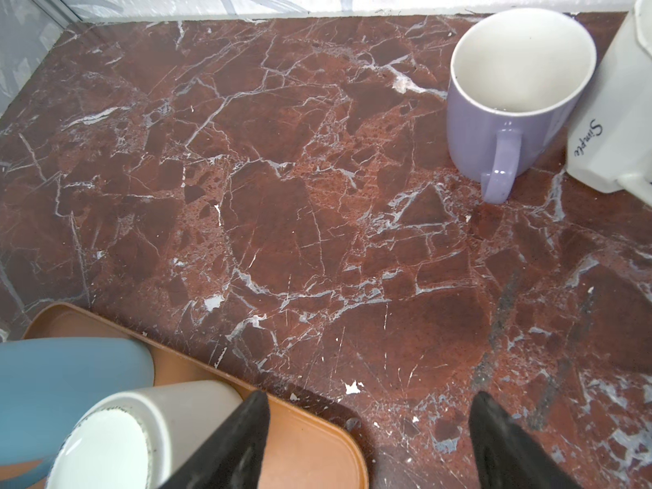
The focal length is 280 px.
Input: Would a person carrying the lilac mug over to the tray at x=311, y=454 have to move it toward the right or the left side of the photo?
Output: left
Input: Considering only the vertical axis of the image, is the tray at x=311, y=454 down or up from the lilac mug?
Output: down
